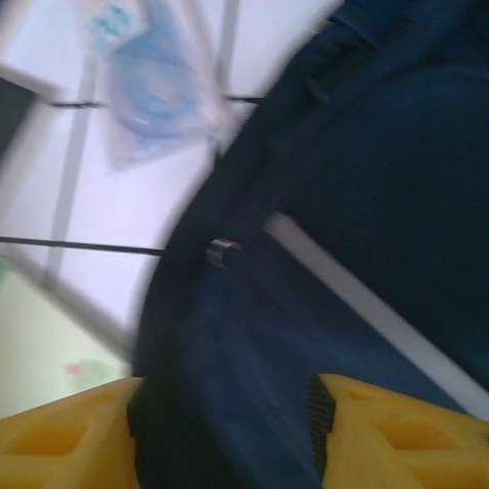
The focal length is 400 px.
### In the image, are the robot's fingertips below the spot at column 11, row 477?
no

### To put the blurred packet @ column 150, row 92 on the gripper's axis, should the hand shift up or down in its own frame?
up

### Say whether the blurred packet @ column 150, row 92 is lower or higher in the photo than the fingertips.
higher

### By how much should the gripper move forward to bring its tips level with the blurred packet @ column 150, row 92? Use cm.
21.4

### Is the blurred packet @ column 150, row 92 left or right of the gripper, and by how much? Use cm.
left: 4.9

